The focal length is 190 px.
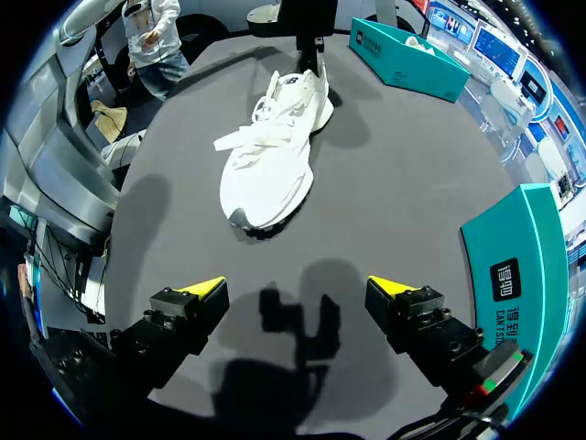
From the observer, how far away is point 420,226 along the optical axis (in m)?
0.240

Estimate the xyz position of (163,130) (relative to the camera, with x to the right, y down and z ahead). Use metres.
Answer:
(-0.297, -0.179, 0.330)

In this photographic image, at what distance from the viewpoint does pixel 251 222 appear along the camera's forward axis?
187 millimetres

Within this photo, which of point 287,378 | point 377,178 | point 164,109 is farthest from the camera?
point 164,109

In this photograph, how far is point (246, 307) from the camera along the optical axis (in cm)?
20.0

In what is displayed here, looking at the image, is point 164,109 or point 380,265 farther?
point 164,109

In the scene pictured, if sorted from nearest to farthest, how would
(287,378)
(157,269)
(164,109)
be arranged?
(287,378)
(157,269)
(164,109)

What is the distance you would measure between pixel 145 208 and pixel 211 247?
15.4 cm

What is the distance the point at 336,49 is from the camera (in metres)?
0.522

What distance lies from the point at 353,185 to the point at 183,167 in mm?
276

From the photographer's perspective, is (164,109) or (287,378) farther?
(164,109)

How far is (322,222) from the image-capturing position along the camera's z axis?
244mm

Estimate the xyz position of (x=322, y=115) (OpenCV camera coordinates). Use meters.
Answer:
(0.042, -0.156, 0.290)

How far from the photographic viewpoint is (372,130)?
319 mm

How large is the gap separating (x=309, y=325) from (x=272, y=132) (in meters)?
0.219

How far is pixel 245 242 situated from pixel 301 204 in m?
0.086

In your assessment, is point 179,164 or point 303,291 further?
point 179,164

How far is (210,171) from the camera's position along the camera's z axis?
278 mm

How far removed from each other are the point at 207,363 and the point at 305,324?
0.136 m

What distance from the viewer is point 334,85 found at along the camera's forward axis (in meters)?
0.387

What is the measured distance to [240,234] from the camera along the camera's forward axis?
237 millimetres

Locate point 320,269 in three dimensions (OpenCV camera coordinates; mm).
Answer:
(27, 67, 220)

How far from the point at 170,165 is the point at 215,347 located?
29.7cm
